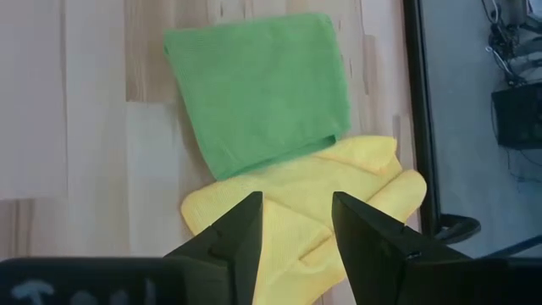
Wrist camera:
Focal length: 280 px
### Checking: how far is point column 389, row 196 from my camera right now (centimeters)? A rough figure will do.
approximately 37 centimeters

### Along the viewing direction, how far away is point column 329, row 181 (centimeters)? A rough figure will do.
approximately 34 centimeters

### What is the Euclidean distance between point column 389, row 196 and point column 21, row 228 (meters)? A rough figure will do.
approximately 0.38 meters

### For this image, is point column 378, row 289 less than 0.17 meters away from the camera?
yes

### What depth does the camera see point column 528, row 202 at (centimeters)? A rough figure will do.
approximately 237 centimeters

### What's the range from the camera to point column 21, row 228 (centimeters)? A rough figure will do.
approximately 21 centimeters

